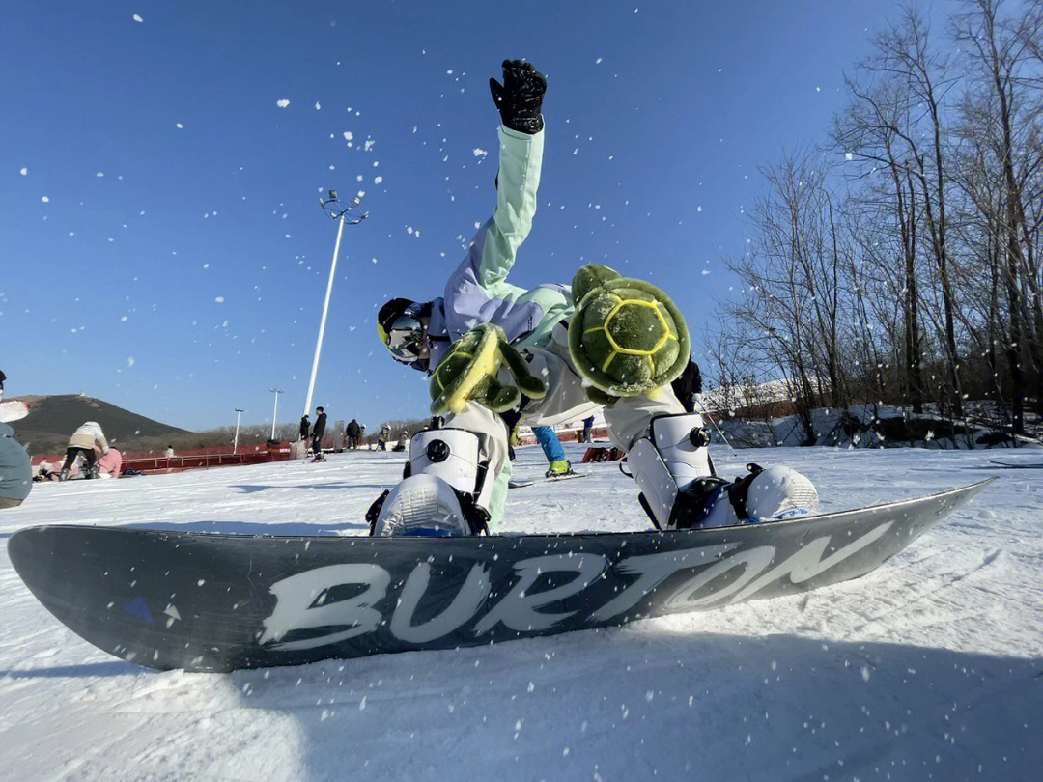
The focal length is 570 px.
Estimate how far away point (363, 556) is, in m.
0.77
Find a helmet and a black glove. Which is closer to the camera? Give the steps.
Helmet: at (402, 328), depth ≈ 181.6 cm
Black glove: at (520, 96), depth ≈ 136.0 cm
Depths: 136.0 < 181.6
Closer: black glove
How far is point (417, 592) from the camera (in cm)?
80.9
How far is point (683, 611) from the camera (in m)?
0.95
